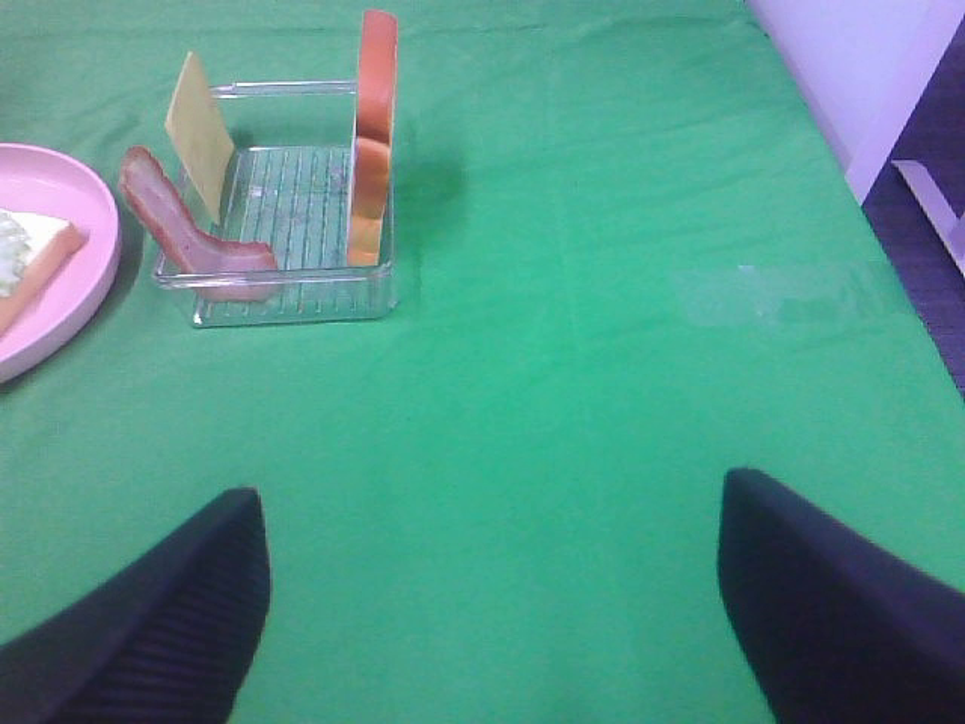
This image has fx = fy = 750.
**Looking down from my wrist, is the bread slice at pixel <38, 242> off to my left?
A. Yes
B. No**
A

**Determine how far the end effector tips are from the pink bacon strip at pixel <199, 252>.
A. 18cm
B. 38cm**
B

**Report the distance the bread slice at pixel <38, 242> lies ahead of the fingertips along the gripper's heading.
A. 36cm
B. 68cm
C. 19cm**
A

